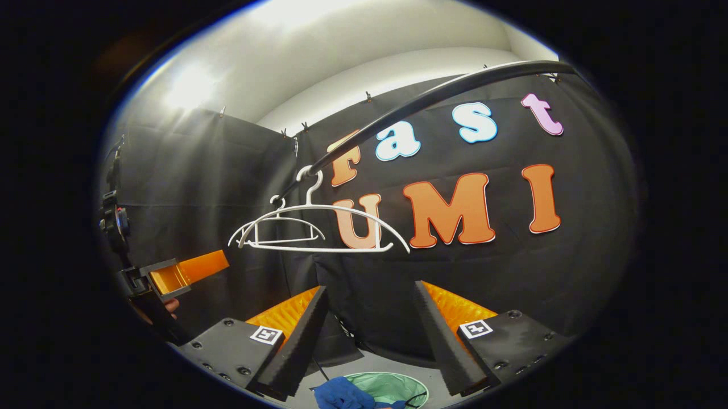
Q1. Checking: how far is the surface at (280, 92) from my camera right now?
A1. Approximately 1.599 m

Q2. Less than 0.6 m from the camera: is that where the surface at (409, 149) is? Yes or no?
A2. No

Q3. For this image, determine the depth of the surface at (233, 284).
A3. Approximately 0.681 m

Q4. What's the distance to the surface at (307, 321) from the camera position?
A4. Approximately 0.091 m

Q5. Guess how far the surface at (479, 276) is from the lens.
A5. Approximately 0.640 m

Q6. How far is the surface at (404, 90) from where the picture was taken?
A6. Approximately 0.902 m

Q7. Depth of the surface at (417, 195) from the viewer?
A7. Approximately 0.813 m

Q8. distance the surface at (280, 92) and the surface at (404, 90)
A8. Approximately 1.652 m

